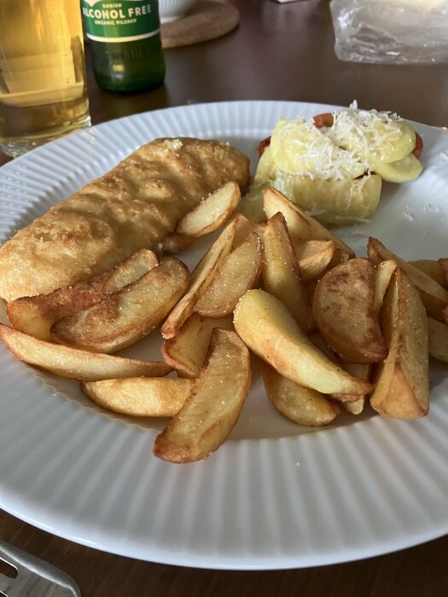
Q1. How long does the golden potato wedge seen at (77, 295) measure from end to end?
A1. roughly 7.5 cm

